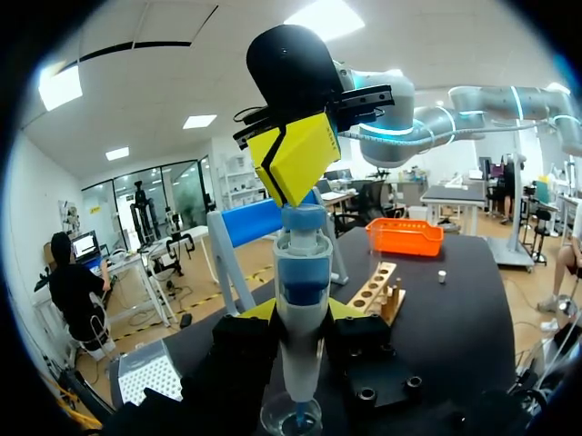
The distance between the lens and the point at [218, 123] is 3.54 m.
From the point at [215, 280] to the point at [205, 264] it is 0.83 m.
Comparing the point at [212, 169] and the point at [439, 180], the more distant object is the point at [212, 169].
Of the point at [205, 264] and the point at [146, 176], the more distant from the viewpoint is the point at [146, 176].
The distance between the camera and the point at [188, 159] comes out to 5.11 m.
